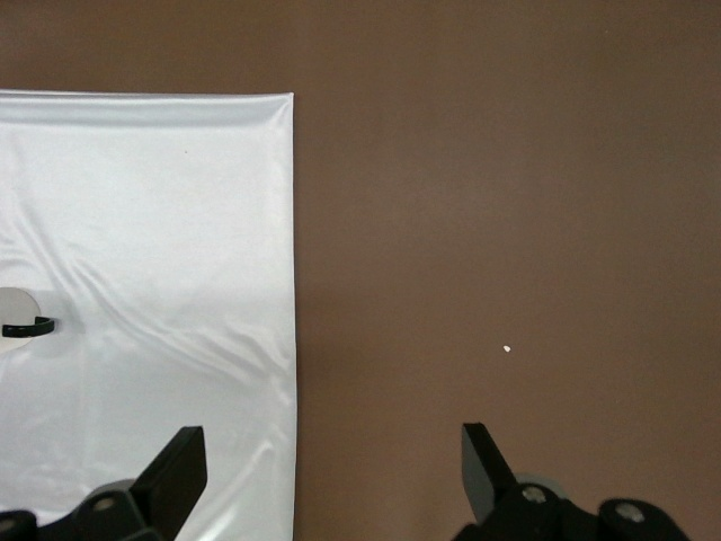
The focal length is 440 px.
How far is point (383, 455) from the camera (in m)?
0.63
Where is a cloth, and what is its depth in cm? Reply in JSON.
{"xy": [147, 205], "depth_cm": 60.1}
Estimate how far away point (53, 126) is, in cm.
59.3
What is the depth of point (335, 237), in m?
0.60
